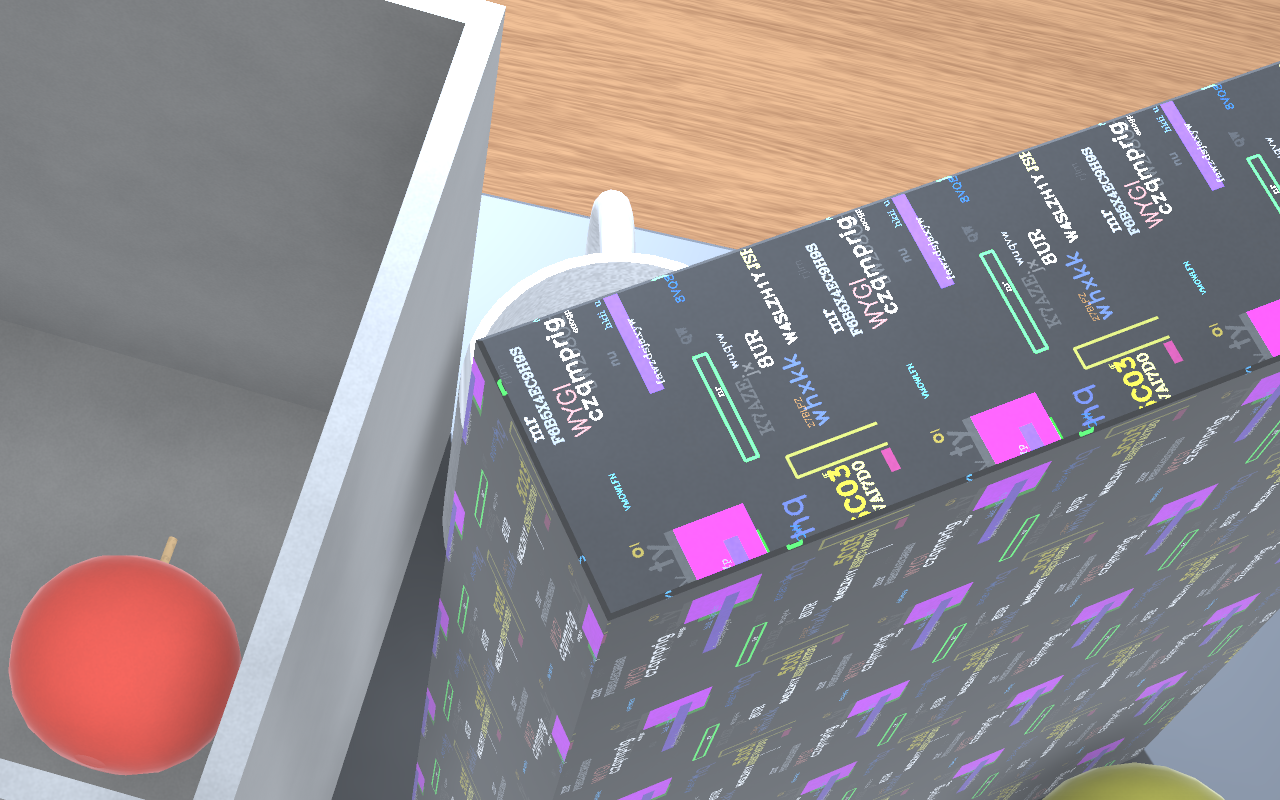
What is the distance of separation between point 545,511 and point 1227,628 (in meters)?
0.269

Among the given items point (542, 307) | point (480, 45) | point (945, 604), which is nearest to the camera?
point (945, 604)

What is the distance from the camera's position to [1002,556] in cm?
46.1

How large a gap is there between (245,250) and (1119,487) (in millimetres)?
293

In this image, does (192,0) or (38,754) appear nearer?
(192,0)

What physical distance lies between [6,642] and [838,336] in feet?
1.190

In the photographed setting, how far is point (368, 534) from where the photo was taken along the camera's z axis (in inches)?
23.02

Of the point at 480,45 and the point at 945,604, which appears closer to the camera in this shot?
the point at 945,604

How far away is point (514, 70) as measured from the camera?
169.0 centimetres

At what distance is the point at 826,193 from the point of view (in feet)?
5.503

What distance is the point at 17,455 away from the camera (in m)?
0.727

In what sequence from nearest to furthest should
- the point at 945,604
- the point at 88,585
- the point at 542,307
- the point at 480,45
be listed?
the point at 945,604
the point at 480,45
the point at 88,585
the point at 542,307

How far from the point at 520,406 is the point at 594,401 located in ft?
0.040

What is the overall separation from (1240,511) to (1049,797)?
189 mm

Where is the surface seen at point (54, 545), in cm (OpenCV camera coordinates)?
(-16.7, 4.1, 71.6)

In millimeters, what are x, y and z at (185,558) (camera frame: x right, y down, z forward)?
(-130, 45, 719)

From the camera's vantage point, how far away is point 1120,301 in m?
0.426

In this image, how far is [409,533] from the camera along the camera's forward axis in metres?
0.704

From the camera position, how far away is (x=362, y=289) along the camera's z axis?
671mm

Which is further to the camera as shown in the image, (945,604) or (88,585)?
(88,585)

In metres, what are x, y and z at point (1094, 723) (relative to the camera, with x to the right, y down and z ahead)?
(0.118, 0.084, 0.653)

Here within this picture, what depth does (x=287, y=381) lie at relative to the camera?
73.3cm
